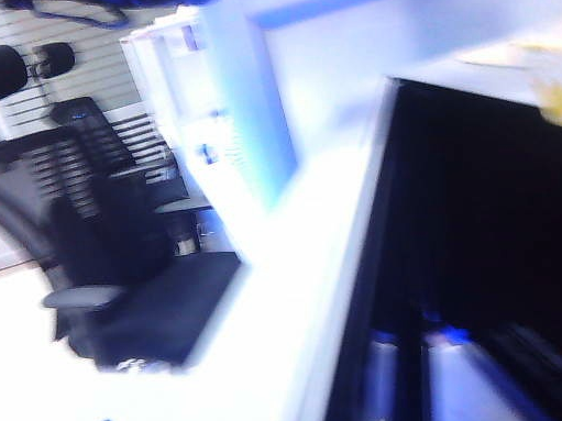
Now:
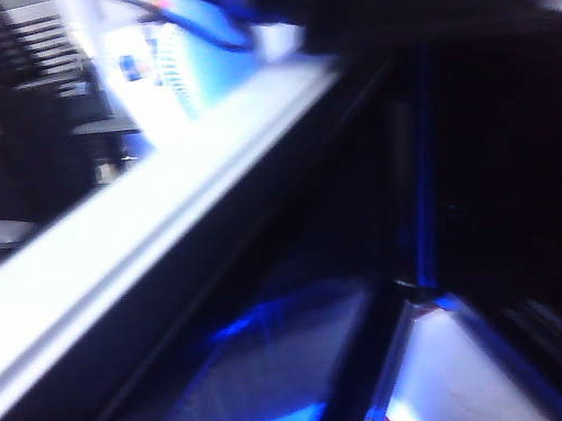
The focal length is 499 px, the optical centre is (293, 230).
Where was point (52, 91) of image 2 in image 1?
[142, 178]
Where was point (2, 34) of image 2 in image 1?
[105, 131]
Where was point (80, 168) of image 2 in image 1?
[163, 241]
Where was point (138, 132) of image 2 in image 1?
[208, 209]
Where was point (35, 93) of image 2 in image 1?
[128, 180]
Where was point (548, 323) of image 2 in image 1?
[526, 343]
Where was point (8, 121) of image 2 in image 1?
[105, 203]
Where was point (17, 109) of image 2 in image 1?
[112, 193]
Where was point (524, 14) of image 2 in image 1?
moved
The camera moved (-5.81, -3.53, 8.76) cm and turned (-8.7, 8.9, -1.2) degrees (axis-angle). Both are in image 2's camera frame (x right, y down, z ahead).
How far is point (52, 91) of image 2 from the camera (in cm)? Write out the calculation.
Match in image 1: (142, 178)
Lens distortion: small
Corrected for the turn = (142, 178) rotated by (8.7, -8.9, 1.2) degrees = (48, 89)
Disparity in x = 48 - 52 = -4 px, too small to triangulate
Depth: about 137.8 cm
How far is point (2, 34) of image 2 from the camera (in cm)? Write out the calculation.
Match in image 1: (105, 131)
Lens distortion: small
Corrected for the turn = (105, 131) rotated by (8.7, -8.9, 1.2) degrees = (2, 32)
Disparity in y = 32 - 34 = -2 px, too small to triangulate
Depth: about 154.3 cm
